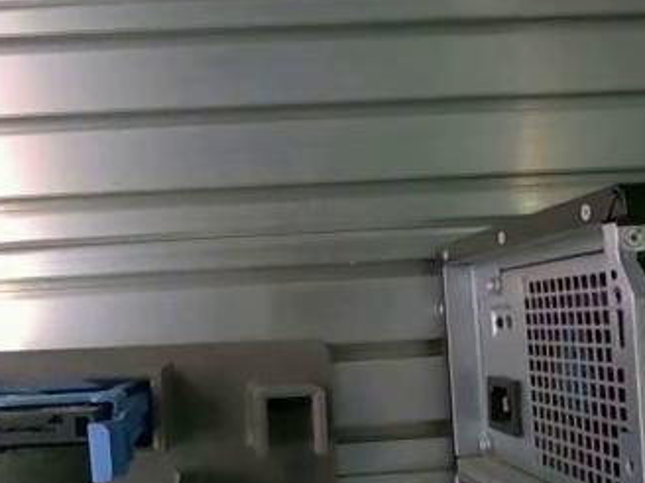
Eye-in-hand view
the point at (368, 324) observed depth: 0.380 meters
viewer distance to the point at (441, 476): 0.377 meters
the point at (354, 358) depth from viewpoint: 0.378 meters
